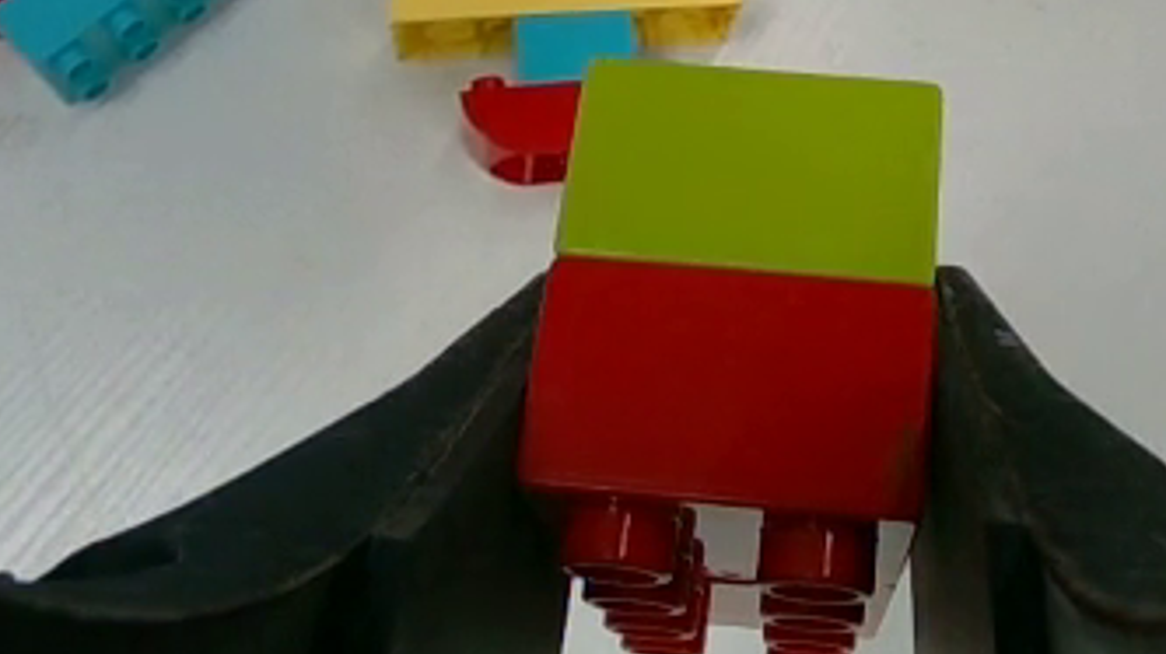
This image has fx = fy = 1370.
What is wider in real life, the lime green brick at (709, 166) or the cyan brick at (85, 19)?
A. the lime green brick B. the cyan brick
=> B
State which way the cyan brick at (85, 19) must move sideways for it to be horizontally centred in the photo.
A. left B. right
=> B
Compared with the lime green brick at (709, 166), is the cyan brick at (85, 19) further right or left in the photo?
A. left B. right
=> A
